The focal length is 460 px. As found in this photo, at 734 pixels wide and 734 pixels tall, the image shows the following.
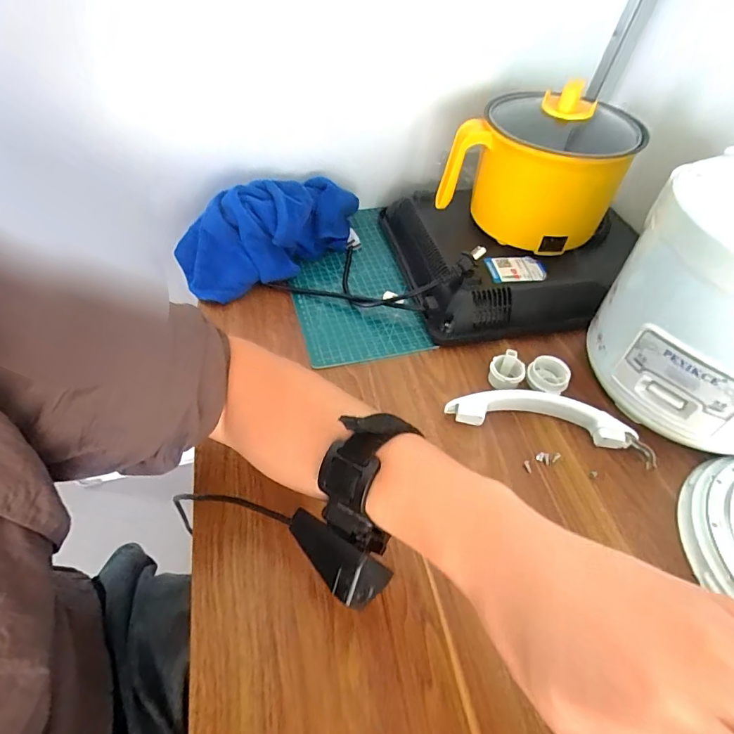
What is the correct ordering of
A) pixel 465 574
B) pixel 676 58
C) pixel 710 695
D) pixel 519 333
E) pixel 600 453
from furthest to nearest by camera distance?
pixel 676 58, pixel 519 333, pixel 600 453, pixel 465 574, pixel 710 695

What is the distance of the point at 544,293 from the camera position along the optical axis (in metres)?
0.52

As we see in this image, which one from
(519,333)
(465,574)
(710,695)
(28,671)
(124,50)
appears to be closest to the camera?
(710,695)

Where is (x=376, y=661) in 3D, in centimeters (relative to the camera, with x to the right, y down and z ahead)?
(0.7, 20.5, 31.7)

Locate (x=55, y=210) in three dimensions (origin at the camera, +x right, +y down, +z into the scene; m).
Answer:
(-0.378, -0.190, 0.555)

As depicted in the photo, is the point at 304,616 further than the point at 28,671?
Yes

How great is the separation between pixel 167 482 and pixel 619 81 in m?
1.26

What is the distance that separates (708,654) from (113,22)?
1.699ft

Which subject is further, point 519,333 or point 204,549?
point 519,333

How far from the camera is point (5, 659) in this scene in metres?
0.23

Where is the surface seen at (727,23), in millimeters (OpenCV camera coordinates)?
(481, -458, 609)

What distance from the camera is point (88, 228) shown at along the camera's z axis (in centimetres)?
57.7

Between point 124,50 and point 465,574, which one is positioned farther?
point 124,50

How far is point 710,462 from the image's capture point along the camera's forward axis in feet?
1.40

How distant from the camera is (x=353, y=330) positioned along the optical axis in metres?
0.53

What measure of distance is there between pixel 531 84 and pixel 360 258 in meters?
0.29

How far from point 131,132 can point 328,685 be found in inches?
20.33

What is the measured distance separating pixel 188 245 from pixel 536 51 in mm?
435

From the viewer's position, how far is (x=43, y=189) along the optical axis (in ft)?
1.75

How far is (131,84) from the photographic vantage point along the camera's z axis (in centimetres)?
40.1

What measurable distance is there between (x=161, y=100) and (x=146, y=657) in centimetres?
46.7

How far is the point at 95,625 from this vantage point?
398 mm

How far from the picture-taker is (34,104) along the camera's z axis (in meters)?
0.45
